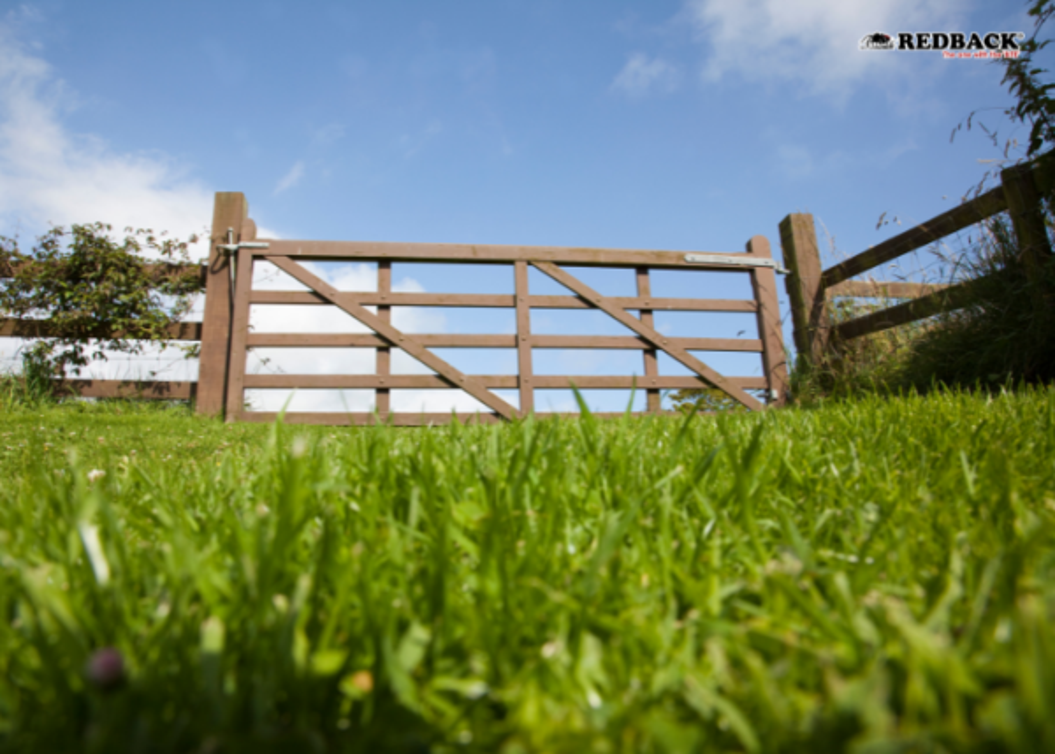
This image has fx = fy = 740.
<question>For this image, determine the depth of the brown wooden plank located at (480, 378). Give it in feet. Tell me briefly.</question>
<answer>14.6 ft or so.</answer>
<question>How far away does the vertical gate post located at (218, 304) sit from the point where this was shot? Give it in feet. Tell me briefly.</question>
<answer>Close to 14.8 ft.</answer>
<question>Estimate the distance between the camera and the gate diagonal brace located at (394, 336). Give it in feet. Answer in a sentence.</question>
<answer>It's about 14.4 ft away.</answer>
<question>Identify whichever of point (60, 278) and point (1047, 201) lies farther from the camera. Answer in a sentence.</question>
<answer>It's point (60, 278).</answer>
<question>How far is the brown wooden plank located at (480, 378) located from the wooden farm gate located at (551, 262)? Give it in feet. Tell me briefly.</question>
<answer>approx 2.9 ft</answer>
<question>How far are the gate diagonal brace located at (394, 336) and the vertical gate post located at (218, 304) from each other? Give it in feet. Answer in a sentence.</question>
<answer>That's roughly 3.6 ft.</answer>
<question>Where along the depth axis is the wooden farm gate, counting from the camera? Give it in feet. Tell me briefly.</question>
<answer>Depth: 15.3 ft.</answer>
